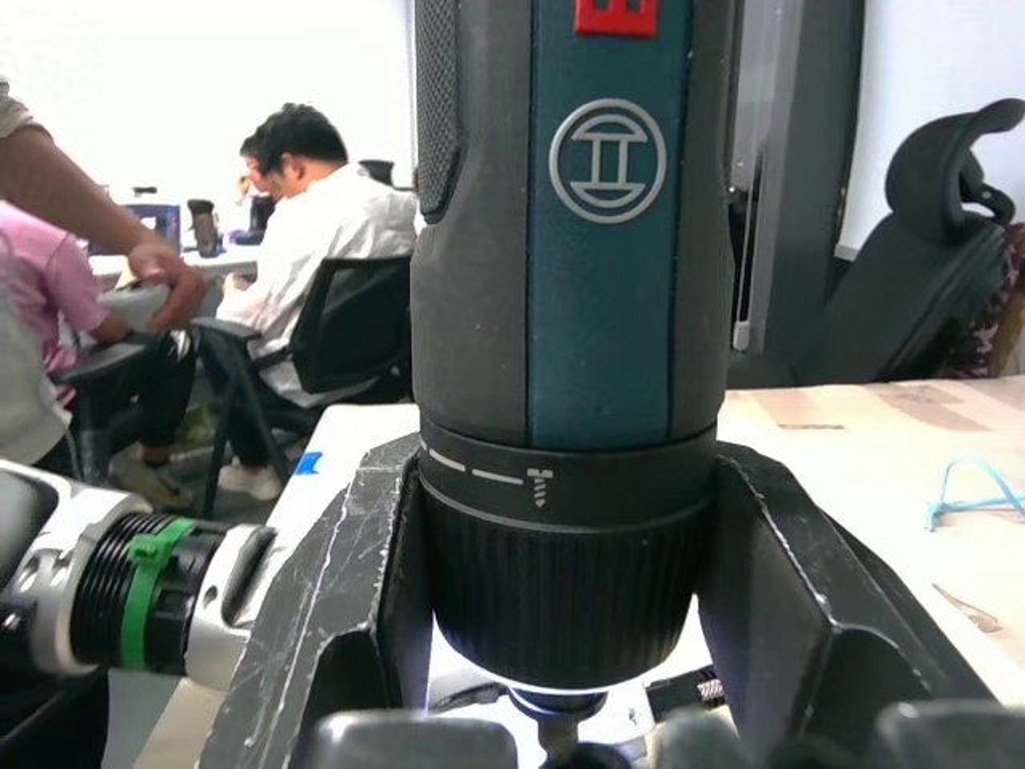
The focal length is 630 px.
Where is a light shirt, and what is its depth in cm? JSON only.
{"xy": [349, 217], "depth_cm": 149.0}
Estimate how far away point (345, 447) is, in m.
0.553
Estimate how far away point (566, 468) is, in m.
0.068
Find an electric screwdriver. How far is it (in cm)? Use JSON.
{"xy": [574, 273], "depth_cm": 6.5}
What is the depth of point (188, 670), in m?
0.215
